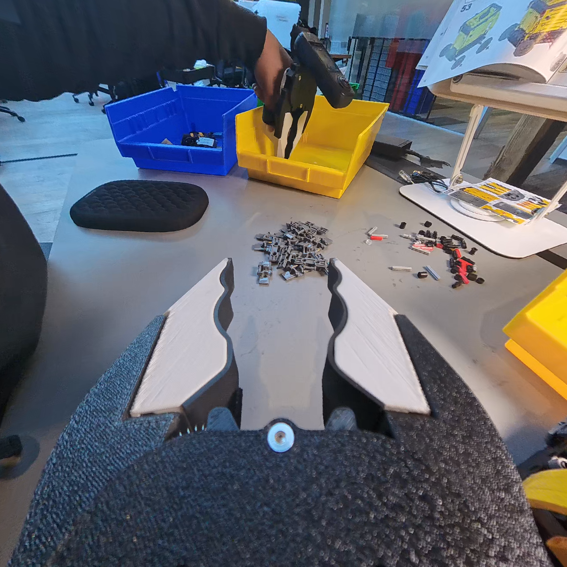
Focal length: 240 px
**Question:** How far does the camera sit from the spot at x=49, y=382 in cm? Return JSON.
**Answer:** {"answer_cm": 18.8}

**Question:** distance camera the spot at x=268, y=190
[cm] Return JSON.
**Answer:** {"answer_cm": 43.5}

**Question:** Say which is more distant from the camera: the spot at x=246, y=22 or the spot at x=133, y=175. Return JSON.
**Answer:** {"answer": "spot at x=133, y=175"}

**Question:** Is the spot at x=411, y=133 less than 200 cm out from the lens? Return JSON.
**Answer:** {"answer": false}

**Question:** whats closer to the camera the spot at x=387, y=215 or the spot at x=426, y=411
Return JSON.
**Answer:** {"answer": "spot at x=426, y=411"}

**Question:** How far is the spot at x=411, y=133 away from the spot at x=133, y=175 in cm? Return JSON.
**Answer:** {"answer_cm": 396.5}

